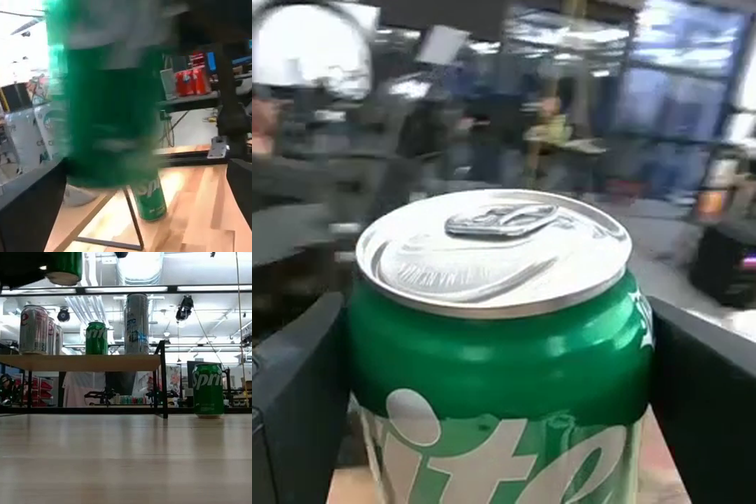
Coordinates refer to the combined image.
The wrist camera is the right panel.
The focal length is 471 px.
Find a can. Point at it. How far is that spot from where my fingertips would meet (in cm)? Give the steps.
Where the fingertips would meet: pixel (509, 318), depth ≈ 10.9 cm
Can: pixel (496, 344), depth ≈ 7.3 cm
Forward = object depth - fingertip depth = 7.3 - 10.9 = -3.6 cm
Right of the fingertips ≈ -0.5 cm
Down from the fingertips ≈ -0.2 cm
Distance = √(forward² + right² + down²) = √((-3.6)² + (-0.5)² + (-0.2)²) = 3.6 cm
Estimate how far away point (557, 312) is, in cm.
7.5
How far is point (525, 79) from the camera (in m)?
4.296
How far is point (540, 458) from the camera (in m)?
0.077
